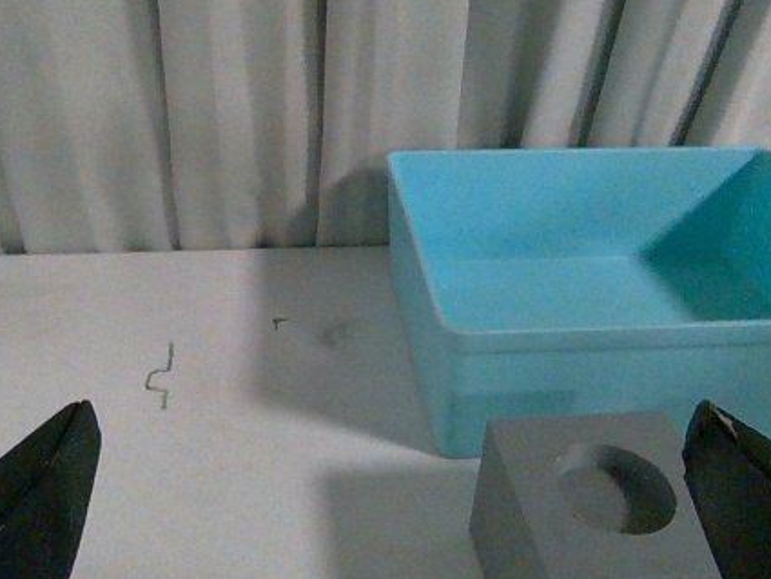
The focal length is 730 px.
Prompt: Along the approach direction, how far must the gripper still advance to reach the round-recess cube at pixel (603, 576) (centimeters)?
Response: 9.8 centimeters

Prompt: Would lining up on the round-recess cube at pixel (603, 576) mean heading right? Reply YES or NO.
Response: YES

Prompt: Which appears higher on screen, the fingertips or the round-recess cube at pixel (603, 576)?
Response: the fingertips

